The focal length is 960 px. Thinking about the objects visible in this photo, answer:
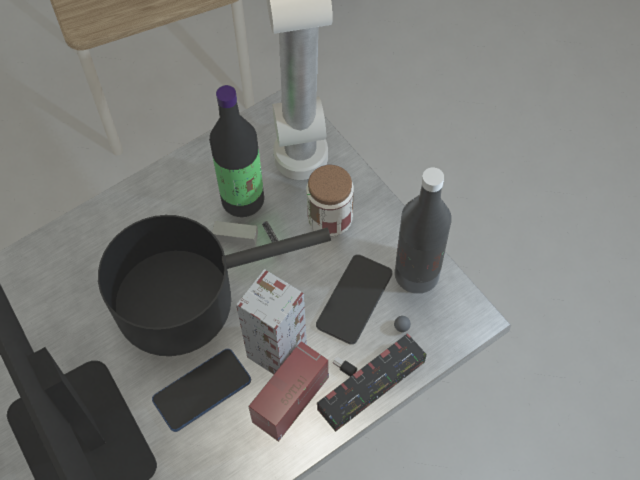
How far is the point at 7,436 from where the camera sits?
1491 millimetres

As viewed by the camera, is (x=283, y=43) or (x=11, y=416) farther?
(x=11, y=416)

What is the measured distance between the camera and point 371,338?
5.126 ft

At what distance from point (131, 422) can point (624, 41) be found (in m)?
1.922

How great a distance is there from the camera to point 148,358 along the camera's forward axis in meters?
1.551

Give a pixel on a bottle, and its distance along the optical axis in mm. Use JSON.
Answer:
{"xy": [423, 236], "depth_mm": 1434}

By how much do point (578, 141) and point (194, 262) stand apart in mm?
1362

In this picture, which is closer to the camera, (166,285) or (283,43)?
(283,43)

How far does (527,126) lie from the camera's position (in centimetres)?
262.3

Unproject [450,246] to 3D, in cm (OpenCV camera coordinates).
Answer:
(33.1, 1.6, 244.8)

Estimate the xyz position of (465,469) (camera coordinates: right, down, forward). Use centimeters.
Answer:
(32.8, 51.7, 217.3)

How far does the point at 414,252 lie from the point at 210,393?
38.8 cm

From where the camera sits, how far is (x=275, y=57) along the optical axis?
9.021 ft

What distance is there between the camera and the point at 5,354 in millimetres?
1050

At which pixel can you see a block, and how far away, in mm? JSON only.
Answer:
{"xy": [235, 233], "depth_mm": 1632}

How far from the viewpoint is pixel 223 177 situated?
1573 mm

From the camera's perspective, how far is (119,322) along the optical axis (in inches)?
58.58

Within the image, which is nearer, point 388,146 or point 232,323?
point 232,323

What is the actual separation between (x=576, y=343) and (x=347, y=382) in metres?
1.008
